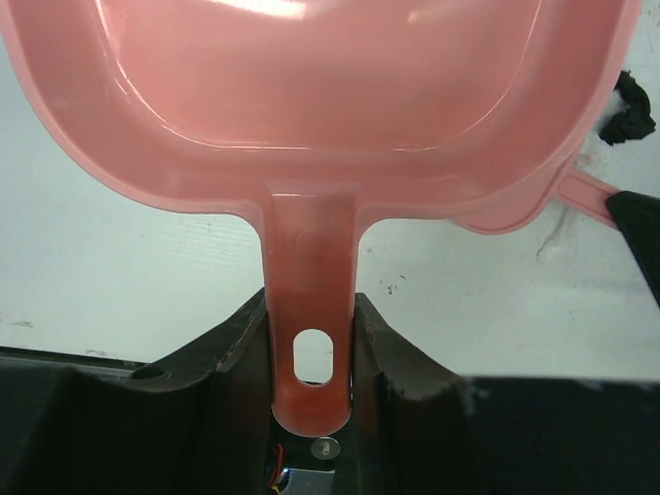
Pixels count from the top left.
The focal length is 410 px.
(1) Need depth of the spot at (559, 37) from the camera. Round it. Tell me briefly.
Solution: Somewhere near 10 cm.
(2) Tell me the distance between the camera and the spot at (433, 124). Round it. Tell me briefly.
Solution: Close to 12 cm.
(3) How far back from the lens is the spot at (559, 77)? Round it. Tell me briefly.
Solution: About 10 cm.
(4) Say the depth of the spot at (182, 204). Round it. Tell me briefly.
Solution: It's 11 cm away.
